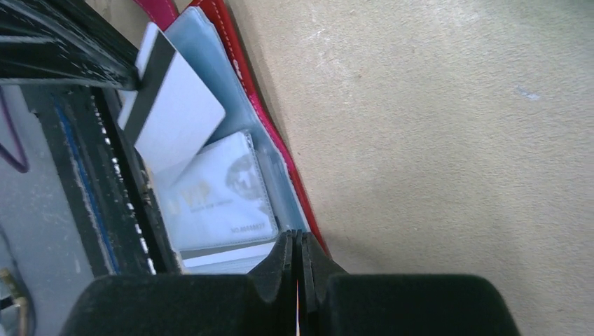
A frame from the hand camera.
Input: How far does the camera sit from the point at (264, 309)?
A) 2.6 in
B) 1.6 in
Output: B
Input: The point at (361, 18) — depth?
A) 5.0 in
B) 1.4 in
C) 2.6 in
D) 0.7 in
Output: A
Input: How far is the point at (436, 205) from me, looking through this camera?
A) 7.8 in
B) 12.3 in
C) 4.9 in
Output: C
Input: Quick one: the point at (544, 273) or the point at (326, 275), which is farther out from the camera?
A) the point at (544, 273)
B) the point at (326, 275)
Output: A
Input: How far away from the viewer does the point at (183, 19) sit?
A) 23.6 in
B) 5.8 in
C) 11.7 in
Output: B
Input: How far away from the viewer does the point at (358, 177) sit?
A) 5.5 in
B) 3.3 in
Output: A
